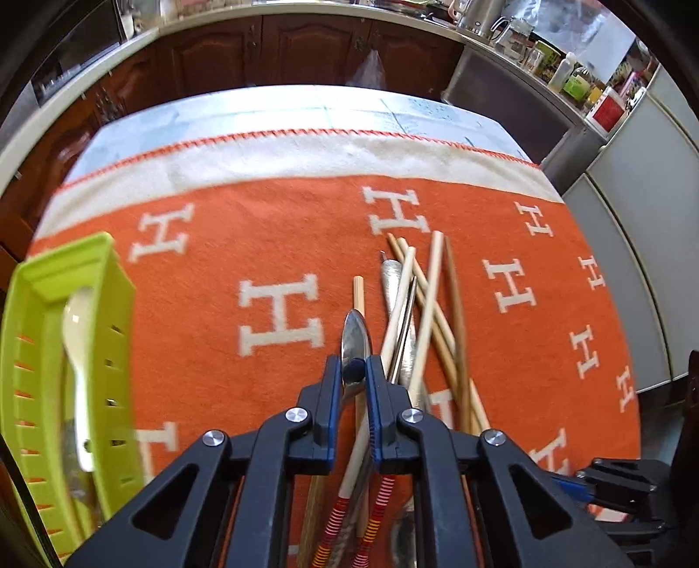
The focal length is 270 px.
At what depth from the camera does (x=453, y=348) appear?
14.9cm

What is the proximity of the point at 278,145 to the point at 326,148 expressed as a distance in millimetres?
43

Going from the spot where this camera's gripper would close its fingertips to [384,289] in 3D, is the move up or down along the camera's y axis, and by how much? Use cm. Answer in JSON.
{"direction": "up", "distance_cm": 3.9}

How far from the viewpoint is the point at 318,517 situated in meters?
0.104

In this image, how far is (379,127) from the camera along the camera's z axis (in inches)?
9.95

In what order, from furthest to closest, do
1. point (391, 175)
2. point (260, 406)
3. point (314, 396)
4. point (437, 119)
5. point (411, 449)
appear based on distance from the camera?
point (437, 119), point (391, 175), point (260, 406), point (314, 396), point (411, 449)

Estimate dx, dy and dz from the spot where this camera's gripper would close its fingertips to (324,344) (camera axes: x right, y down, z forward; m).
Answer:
(-0.012, -0.009, 0.014)

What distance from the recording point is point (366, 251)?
0.174 meters

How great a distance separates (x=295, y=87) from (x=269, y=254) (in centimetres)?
28.2

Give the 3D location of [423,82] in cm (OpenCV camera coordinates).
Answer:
(30.8, -86.9, 79.9)

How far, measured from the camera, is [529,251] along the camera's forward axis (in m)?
0.209

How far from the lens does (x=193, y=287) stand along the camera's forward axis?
0.472ft

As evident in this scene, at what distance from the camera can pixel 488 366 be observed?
15.5 centimetres

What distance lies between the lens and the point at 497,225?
0.214 m

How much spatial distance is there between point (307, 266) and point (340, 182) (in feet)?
0.265

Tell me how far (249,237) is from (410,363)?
0.126m

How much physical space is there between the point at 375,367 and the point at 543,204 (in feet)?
1.020

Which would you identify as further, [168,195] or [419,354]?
[168,195]

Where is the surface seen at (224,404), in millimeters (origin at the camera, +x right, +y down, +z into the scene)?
(-65, 56, 122)

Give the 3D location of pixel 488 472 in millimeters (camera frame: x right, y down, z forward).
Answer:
(38, 48, 54)

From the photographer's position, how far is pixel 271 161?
197mm

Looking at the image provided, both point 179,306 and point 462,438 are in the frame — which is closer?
point 462,438

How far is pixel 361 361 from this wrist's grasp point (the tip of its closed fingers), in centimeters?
1.6

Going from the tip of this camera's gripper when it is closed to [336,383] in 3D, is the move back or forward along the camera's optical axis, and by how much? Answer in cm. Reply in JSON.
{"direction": "back", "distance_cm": 3.1}

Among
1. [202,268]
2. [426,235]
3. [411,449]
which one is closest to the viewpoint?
[411,449]

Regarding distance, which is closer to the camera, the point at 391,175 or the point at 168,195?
the point at 168,195

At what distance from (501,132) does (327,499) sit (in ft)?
1.721
